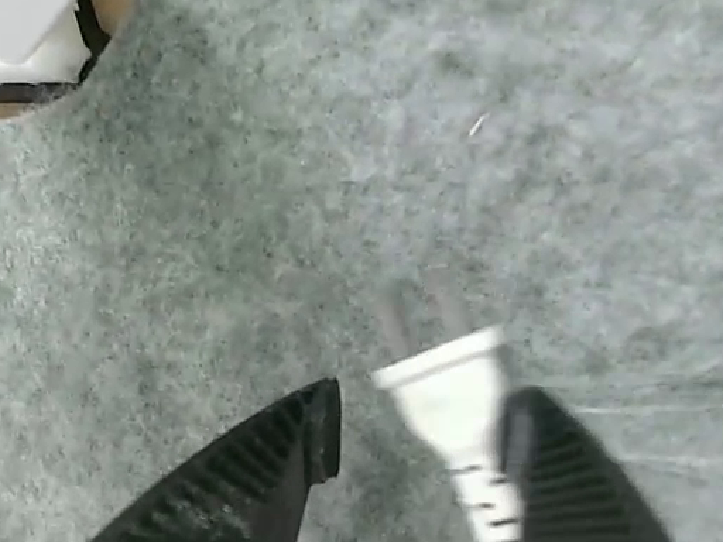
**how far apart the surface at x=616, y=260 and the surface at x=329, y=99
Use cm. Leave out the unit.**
7

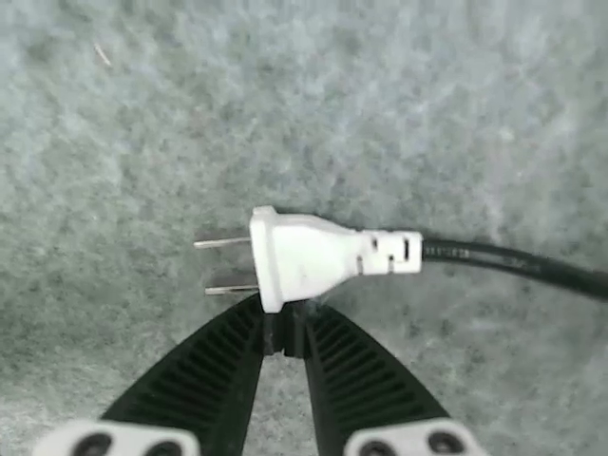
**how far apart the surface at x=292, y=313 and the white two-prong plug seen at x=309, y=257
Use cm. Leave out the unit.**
2

